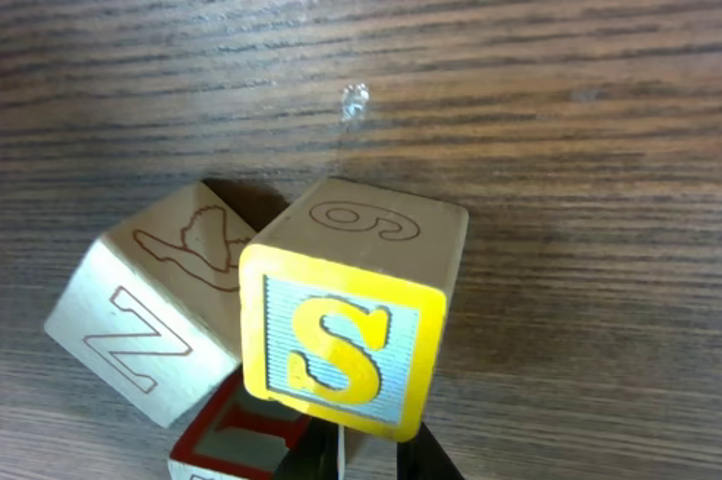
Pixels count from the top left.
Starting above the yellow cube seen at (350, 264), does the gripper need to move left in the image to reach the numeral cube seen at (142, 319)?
yes
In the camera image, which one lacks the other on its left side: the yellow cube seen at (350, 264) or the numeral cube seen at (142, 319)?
the numeral cube
